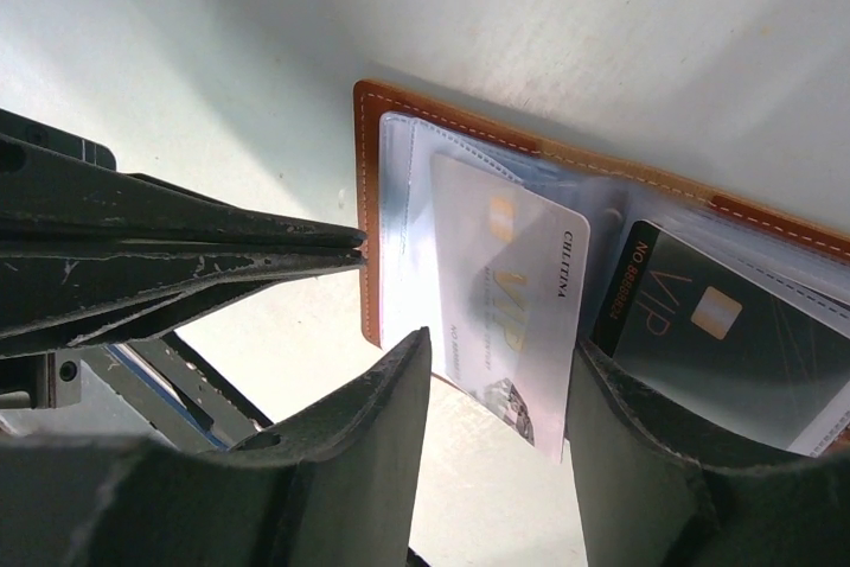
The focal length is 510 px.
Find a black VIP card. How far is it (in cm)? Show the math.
Location: (697, 330)
Edges: (612, 282), (824, 405)
Size in the image = sqrt((824 - 612)**2 + (405 - 282)**2) = 245 px
Physical size ~ 5.5 cm
Depth = focal length * physical size / size in the image = 510 * 5.5 / 245 = 11.4 cm
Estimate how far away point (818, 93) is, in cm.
10.1
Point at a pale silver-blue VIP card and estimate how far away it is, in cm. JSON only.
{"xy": [512, 237], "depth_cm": 13.0}
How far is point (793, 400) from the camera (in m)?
0.118
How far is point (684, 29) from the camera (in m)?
0.106
